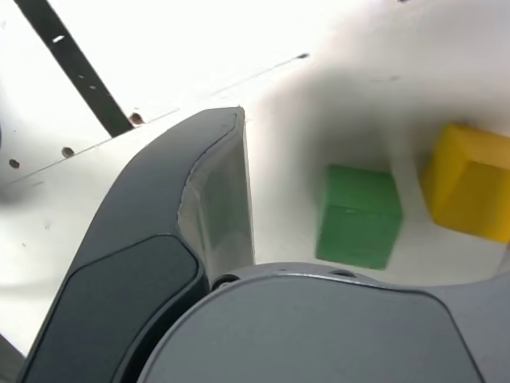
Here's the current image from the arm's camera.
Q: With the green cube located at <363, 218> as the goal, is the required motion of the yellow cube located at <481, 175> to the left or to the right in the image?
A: Left.
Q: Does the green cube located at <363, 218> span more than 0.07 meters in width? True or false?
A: False.
